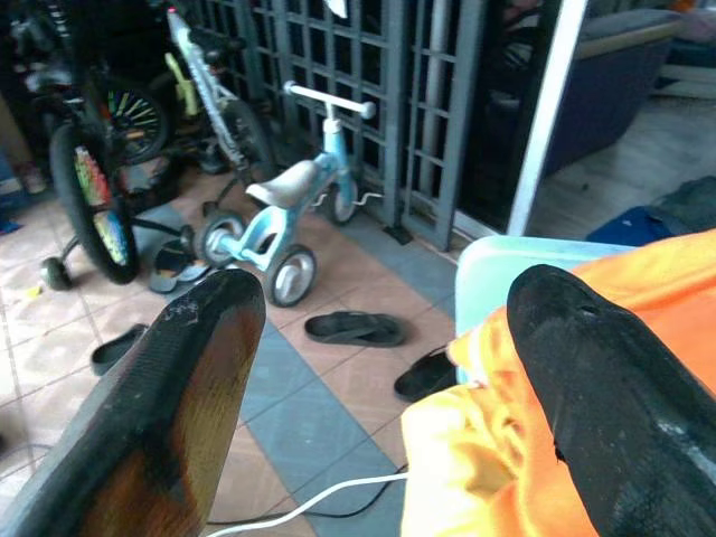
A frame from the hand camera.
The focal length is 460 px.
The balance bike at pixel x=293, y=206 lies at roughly 1175 millimetres from the camera.
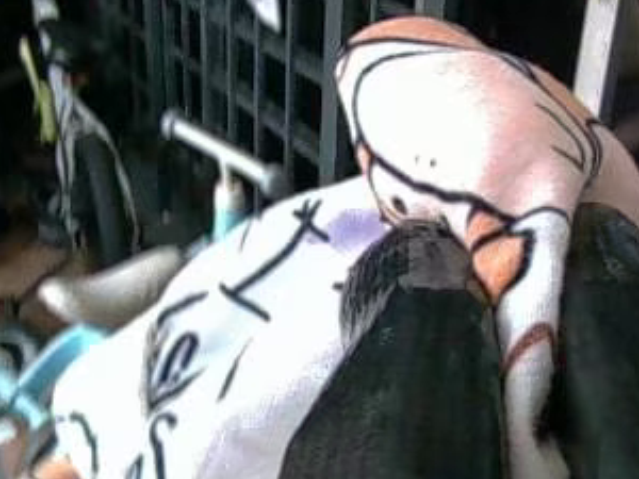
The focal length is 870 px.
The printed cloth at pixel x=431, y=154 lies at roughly 90 millimetres from the camera.
